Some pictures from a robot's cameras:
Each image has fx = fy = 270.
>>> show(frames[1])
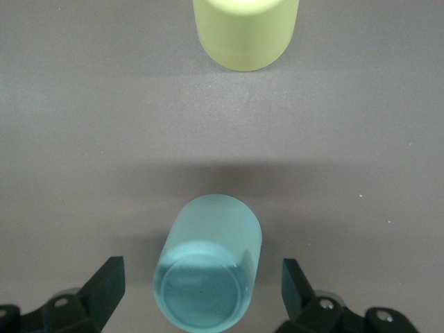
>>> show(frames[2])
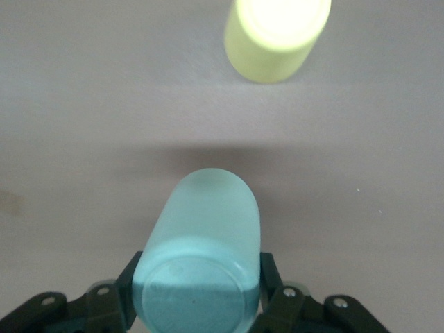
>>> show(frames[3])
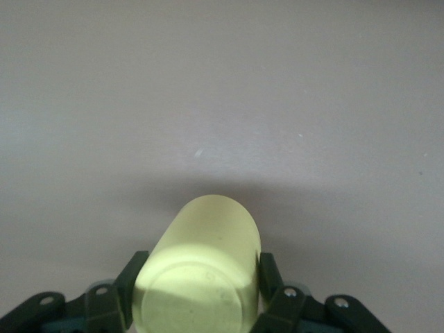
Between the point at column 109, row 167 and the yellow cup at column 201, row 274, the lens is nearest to the yellow cup at column 201, row 274.
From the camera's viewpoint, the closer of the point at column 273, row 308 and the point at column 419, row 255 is the point at column 273, row 308.
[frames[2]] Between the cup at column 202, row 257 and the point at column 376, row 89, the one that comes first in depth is the cup at column 202, row 257.
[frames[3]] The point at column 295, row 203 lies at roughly 0.24 m from the camera.
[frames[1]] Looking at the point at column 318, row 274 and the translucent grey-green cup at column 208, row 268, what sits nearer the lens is the translucent grey-green cup at column 208, row 268.
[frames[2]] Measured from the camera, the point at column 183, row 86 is 0.25 m away.
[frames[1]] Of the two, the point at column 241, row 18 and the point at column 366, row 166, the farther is the point at column 366, row 166.
